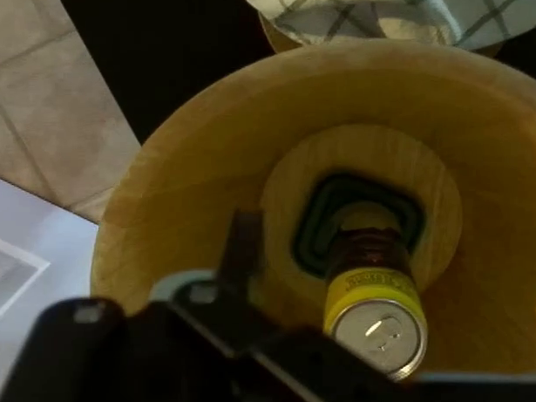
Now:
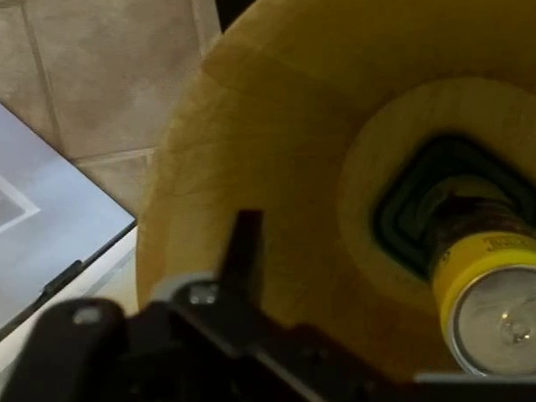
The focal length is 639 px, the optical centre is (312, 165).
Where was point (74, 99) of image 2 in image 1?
[53, 152]
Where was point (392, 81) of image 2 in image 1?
[274, 149]
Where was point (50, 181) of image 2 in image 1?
[52, 233]
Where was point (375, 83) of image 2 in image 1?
[260, 156]
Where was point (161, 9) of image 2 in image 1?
hidden
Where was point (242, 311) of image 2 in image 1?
on the gripper
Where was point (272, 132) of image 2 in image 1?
[182, 228]
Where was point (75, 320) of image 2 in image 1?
on the gripper
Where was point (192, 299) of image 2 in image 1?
on the gripper
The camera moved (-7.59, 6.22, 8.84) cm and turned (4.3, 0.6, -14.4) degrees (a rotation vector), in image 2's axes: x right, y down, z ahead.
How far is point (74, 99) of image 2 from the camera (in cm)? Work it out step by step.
Same point in image 1: (53, 152)
Lens distortion: small
Corrected for the turn = (53, 152) rotated by (-4.3, -0.6, 14.4) degrees = (51, 135)
Disparity in y = 135 − 99 = 36 px
Pixels from centre = 135 − 165 = -30 px
Depth = (focal length × move down − pixels from centre × move ahead) / disparity = (639 × 6.22 − (-30) × 8.84) / 36 = (3974.58 − (-265.2)) / 36 = 4239.78 / 36 = 117.8 cm
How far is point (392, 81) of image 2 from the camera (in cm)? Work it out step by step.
Same point in image 1: (274, 149)
Lens distortion: small
Corrected for the turn = (274, 149) rotated by (-4.3, -0.6, 14.4) degrees = (267, 187)
Disparity in x = 267 − 392 = -125 px
Pixels from centre = 267 − 312 = -45 px
Depth = (focal length × move right − pixels from centre × move ahead) / disparity = (639 × (-7.59) − (-45) × 8.84) / (-125) = (-4850.01 − (-397.8)) / (-125) = -4452.21 / (-125) = 35.6 cm
